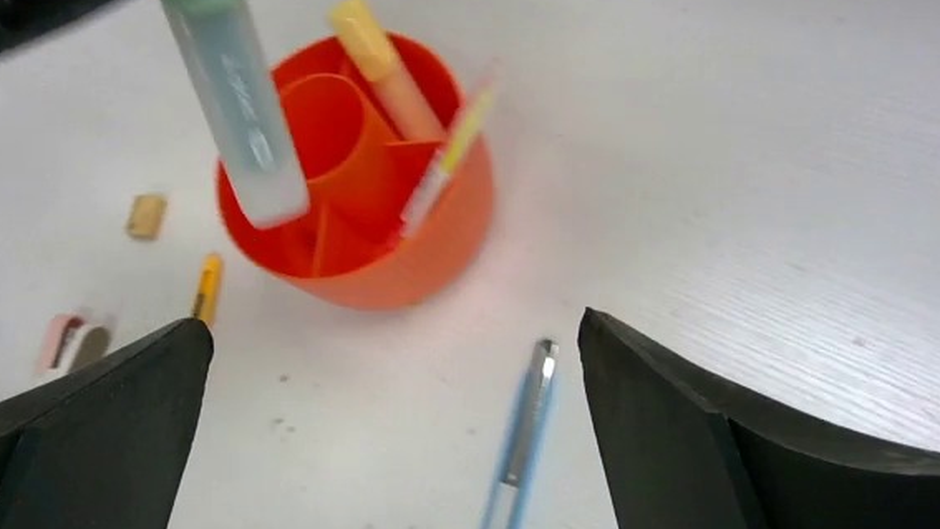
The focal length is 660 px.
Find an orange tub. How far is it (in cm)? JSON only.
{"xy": [337, 252], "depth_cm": 35.4}
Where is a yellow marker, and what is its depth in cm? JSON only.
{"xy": [204, 305], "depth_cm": 45.4}
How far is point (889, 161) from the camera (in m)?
0.344
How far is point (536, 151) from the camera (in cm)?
41.4
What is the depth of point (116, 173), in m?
0.533
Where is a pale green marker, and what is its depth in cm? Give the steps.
Position in the image: (208, 12)
Edge pixels: (201, 104), (271, 78)
Apparent span = √((271 − 201)² + (104 − 78)²) = 75 px
Actual span ≈ 2.3 cm
Depth = focal length × actual span ÷ apparent span = 660 × 2.3 ÷ 75 = 20.2 cm
